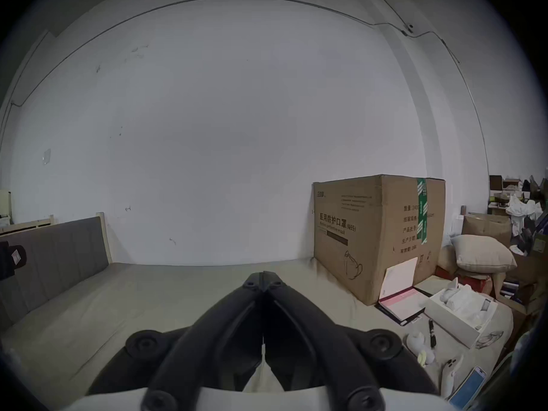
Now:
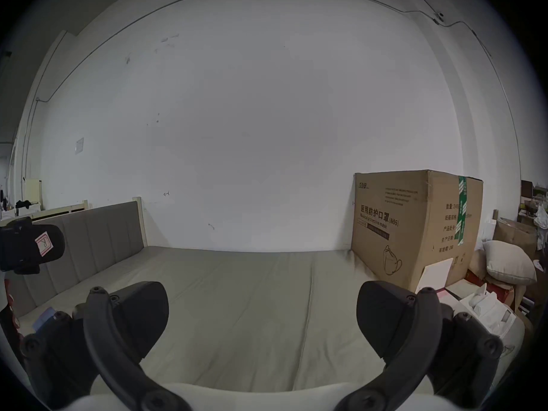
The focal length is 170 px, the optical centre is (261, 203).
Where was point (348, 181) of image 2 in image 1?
[307, 190]
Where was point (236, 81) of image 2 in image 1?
[197, 94]
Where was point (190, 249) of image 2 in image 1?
[154, 265]
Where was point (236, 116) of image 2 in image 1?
[195, 130]
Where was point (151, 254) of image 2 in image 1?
[115, 271]
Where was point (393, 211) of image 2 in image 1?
[350, 217]
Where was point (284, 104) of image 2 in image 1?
[242, 117]
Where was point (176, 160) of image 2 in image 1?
[137, 175]
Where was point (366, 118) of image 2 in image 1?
[323, 129]
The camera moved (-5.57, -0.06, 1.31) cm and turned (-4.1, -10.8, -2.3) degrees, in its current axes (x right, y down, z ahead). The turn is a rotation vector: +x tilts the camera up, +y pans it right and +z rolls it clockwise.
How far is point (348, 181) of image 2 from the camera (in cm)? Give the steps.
Same point in image 1: (307, 190)
Lens distortion: too large to triangulate
Depth by eye ~ 98.0 cm
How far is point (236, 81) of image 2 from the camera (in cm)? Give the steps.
Same point in image 1: (197, 94)
Lens distortion: too large to triangulate
Depth by eye ~ 94.2 cm
